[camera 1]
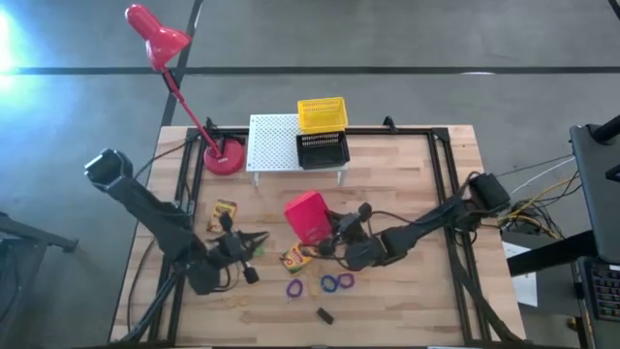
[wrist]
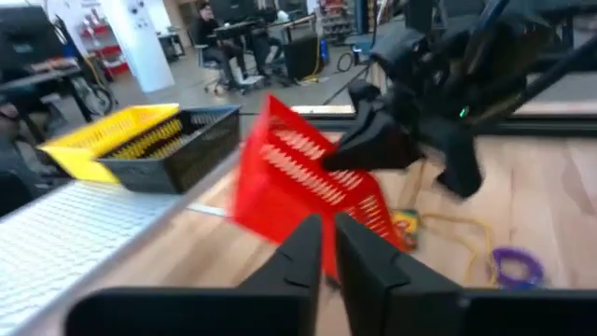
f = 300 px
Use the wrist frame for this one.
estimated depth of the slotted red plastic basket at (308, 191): 29 centimetres
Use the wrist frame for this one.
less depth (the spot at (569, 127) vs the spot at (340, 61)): the spot at (569, 127)
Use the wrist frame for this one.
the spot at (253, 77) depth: 525 centimetres
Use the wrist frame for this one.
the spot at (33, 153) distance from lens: 246 centimetres
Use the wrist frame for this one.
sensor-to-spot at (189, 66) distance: 519 centimetres
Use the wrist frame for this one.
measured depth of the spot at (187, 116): 44 centimetres
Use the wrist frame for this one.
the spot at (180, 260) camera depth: 44 centimetres
